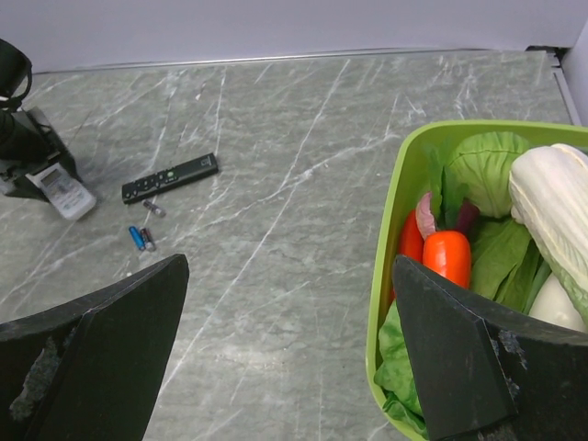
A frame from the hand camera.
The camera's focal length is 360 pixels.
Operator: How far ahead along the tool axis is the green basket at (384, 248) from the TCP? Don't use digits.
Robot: five inches
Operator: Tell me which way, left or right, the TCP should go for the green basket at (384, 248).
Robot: right
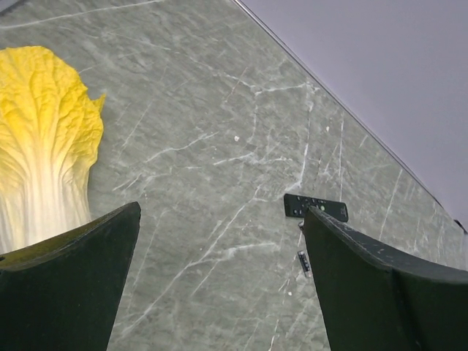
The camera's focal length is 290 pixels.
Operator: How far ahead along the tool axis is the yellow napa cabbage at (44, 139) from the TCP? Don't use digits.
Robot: four inches
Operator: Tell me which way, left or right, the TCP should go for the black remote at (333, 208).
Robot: right
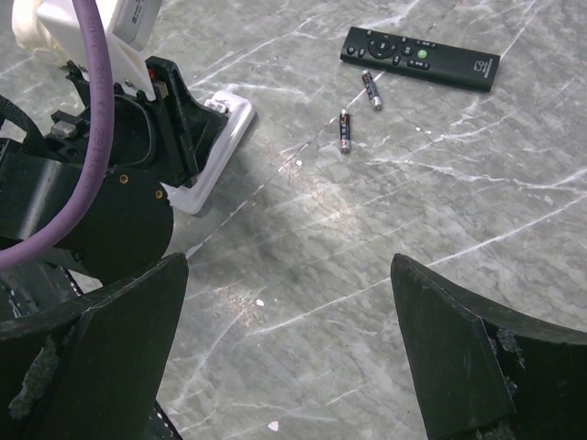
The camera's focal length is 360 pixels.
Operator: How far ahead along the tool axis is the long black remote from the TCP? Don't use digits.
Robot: eleven inches
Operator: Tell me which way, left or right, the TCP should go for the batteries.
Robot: right
